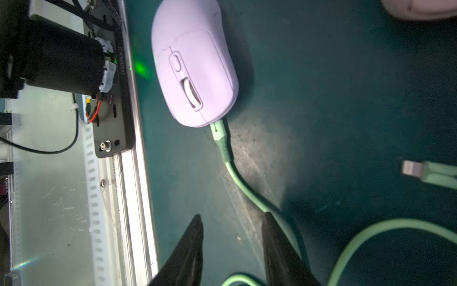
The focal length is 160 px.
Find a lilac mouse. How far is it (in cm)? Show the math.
Position in the image: (194, 64)
Edge pixels: (156, 70), (228, 52)
Apparent size = sqrt((228 - 156)^2 + (70 - 52)^2) = 74 px
Physical size ≈ 5.6 cm
Distance = focal length * physical size / apparent size = 160 * 5.6 / 74 = 12.1 cm
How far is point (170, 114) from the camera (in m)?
0.159
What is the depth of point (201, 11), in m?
0.109
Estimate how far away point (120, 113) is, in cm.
17.6
